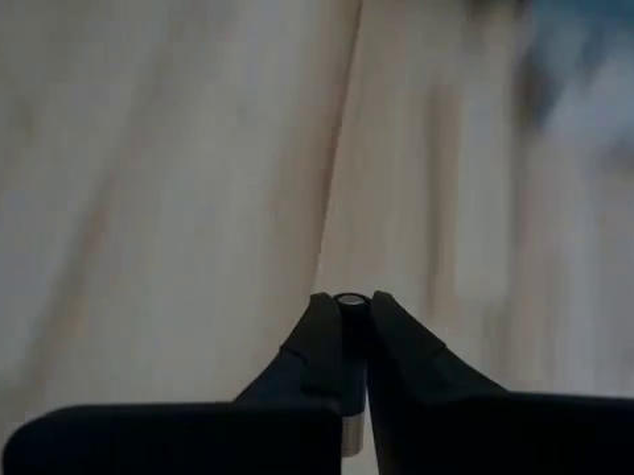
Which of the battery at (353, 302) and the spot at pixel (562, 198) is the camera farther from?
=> The spot at pixel (562, 198).
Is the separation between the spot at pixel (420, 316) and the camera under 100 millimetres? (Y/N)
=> N.
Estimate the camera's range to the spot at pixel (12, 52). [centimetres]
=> 25.9 centimetres.
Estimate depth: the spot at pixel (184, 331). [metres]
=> 0.228 metres.
